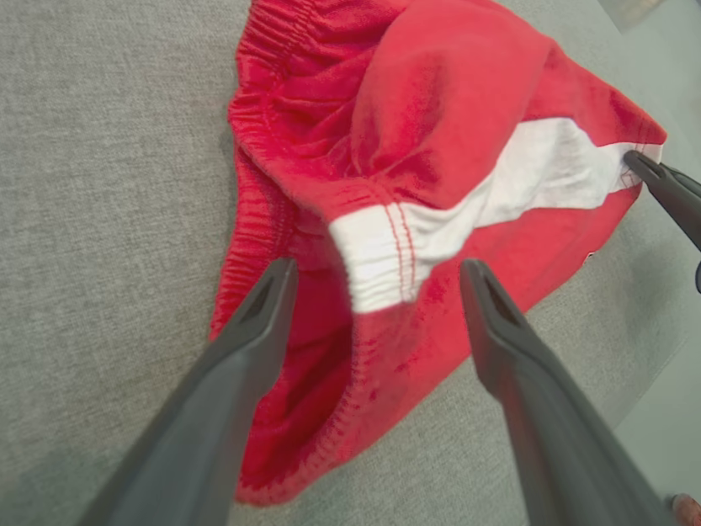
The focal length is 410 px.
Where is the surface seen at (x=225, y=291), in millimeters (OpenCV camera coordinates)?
(-40, 9, 135)

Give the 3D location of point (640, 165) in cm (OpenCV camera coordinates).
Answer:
(19.0, -6.4, 25.6)

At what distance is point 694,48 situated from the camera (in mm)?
2485

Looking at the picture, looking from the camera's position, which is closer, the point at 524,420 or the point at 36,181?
the point at 524,420

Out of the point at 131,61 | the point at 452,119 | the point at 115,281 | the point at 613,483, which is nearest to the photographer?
the point at 613,483

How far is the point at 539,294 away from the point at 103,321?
19.3cm

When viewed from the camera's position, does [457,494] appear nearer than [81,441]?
No

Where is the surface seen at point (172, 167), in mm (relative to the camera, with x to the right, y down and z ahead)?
(-62, -33, 143)

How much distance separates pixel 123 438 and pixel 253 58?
129 mm

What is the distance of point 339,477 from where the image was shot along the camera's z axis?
14.5 cm

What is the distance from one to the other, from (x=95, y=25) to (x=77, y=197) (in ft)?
0.230

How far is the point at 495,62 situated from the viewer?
0.382ft

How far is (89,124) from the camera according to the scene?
0.135 m

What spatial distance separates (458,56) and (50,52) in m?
0.135

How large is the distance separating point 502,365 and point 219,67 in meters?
0.155

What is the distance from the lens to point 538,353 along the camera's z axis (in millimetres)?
76

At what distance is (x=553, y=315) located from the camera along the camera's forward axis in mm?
223

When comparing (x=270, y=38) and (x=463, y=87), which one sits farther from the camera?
(x=270, y=38)

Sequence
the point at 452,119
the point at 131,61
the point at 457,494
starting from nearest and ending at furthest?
the point at 452,119 < the point at 131,61 < the point at 457,494

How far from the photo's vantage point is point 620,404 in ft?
0.811

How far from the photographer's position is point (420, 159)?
100 millimetres

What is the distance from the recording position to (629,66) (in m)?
0.430
